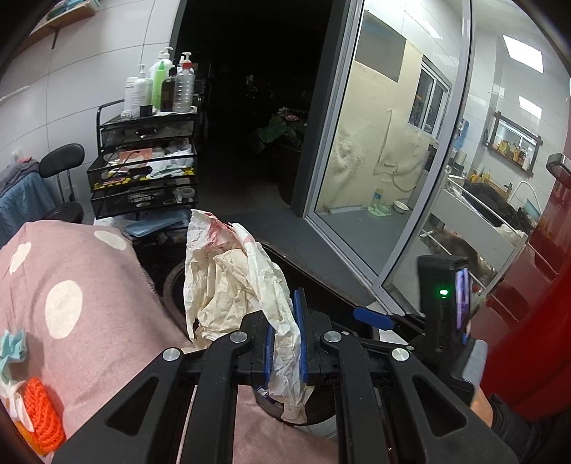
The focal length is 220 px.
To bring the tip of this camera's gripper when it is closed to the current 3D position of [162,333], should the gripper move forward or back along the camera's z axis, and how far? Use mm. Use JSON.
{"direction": "forward", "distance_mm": 66}

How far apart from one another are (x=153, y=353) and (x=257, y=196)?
1882 millimetres

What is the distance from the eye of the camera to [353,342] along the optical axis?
0.07 meters

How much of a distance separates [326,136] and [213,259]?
4.734 feet

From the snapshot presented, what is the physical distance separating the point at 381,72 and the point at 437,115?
114.3cm

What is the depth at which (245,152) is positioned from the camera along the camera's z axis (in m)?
2.95

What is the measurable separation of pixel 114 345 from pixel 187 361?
14.5cm

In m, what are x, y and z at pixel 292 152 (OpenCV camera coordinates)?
(0.049, -0.750, 1.802)

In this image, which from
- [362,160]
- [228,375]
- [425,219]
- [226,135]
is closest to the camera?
[228,375]

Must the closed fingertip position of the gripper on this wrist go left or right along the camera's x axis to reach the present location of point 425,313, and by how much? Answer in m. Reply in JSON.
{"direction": "right", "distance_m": 0.095}

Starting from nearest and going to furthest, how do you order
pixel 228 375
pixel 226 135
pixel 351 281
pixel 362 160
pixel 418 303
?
pixel 228 375 < pixel 418 303 < pixel 351 281 < pixel 362 160 < pixel 226 135

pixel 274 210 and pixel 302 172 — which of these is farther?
pixel 274 210

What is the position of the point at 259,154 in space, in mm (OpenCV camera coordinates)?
(-253, -789, 1930)

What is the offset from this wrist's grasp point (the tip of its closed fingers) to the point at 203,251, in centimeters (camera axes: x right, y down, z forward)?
(-5.2, -2.7, 0.0)

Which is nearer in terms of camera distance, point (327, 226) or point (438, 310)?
point (438, 310)

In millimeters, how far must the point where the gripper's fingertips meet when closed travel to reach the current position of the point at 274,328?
43

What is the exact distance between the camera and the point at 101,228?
31.0 centimetres

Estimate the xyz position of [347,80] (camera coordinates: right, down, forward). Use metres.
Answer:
(0.395, -1.030, 1.108)

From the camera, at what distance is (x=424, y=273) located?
126 millimetres

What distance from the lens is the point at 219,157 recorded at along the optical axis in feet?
9.05

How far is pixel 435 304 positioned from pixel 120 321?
0.27m

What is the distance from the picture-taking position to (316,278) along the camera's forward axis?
343mm

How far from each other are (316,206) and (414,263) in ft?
2.92

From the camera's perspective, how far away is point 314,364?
0.07m

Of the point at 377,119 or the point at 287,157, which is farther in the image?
the point at 287,157

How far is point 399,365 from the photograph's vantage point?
0.06 m

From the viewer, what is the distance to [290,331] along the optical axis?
0.09 meters
